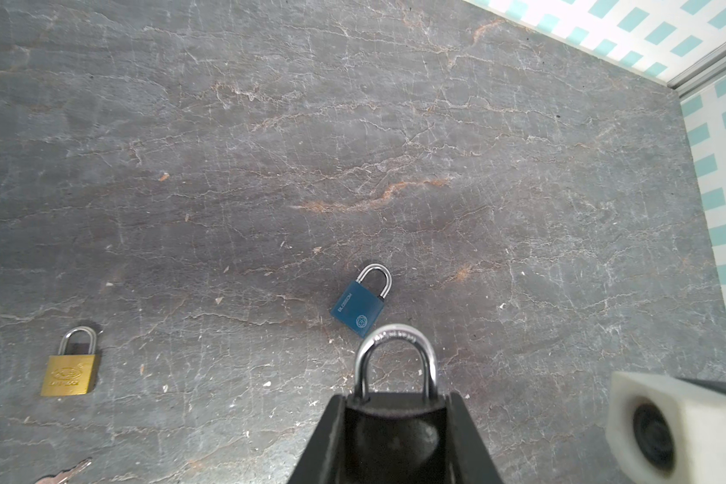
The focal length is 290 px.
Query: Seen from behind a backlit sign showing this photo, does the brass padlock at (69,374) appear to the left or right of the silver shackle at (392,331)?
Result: Right
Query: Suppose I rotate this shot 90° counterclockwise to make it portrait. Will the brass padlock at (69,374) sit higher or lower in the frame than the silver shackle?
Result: Lower
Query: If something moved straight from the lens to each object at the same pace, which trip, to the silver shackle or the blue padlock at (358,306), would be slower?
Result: The blue padlock
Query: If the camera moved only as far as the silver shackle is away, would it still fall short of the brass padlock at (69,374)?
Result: Yes
